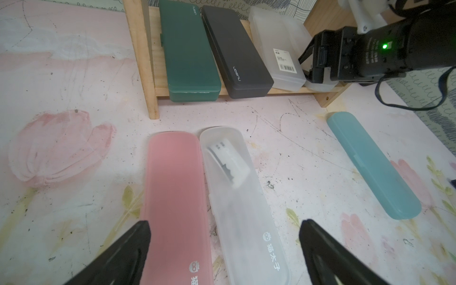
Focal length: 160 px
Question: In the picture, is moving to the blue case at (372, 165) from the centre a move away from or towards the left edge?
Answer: Away from

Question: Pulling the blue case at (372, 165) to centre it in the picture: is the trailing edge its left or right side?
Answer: Right

